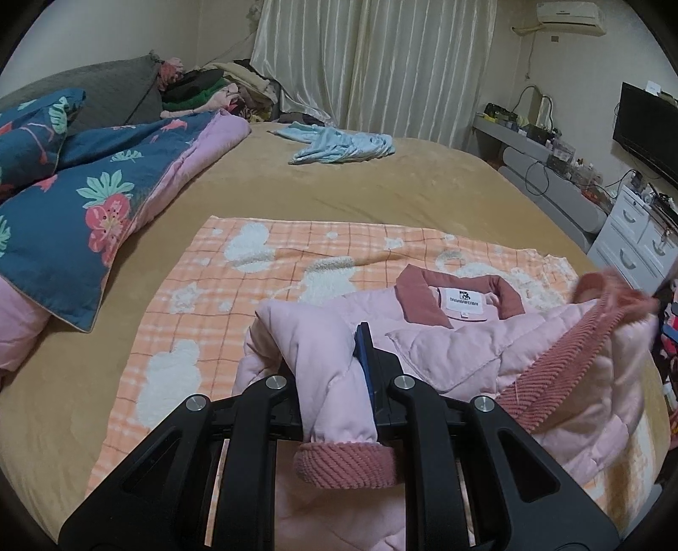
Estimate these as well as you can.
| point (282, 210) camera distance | 58 centimeters |
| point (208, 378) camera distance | 27 centimeters |
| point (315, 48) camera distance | 168 centimeters |
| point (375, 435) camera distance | 7 centimeters |
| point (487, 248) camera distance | 52 centimeters |
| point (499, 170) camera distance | 185 centimeters |
